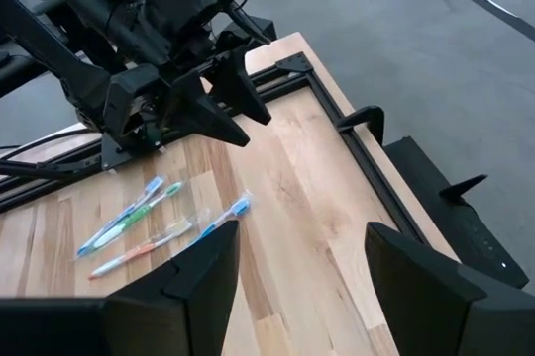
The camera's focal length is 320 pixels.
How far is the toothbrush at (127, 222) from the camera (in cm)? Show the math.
Real size ≈ 18.0 cm
Endpoints: (93, 248), (181, 182)
Size in the image = √((181 - 93)² + (248 - 182)²) = 110 px
Distance from the camera = focal length × real size / size in the image = 320 × 18.0 / 110 = 52.4 cm
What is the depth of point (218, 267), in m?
0.080
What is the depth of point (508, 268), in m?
0.694
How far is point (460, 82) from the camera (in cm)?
165.2
